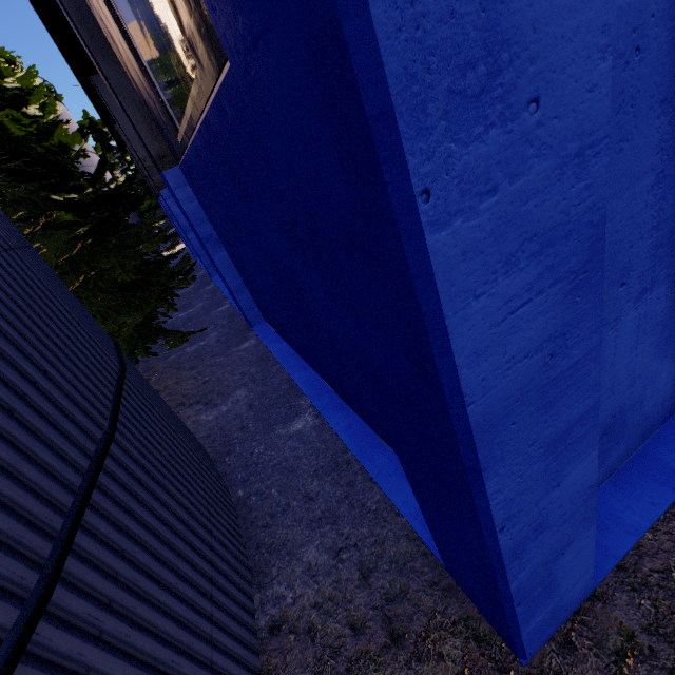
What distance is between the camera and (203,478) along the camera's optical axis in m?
4.92

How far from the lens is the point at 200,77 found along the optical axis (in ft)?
11.4

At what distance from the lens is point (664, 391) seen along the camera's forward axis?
149 inches

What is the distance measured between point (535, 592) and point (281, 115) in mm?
3402

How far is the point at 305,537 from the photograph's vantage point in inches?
183

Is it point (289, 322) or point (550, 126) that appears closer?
point (550, 126)

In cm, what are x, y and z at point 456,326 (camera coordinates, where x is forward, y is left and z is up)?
(122, -43, 4)

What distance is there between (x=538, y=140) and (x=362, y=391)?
13.2 ft

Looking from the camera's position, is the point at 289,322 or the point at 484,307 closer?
the point at 484,307

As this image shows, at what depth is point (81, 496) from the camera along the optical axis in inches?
98.6

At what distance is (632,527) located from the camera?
11.2 feet

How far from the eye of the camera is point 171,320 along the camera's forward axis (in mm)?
15797

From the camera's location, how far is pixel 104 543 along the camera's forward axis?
8.28 feet

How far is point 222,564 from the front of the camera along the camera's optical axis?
393 cm

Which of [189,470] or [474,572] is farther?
[189,470]

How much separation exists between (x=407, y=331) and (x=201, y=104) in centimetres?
423

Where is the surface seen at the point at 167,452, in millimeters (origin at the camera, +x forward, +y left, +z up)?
(4219, 2129, -1444)

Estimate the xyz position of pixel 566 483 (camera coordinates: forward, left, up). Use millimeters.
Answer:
(2109, -1434, -913)

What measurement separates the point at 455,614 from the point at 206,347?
10194 millimetres

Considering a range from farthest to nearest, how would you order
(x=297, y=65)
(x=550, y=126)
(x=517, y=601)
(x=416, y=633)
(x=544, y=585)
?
(x=416, y=633)
(x=544, y=585)
(x=517, y=601)
(x=550, y=126)
(x=297, y=65)

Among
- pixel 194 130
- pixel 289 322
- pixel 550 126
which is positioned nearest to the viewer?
pixel 550 126

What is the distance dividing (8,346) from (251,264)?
5.03 m

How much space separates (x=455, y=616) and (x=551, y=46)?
174 inches
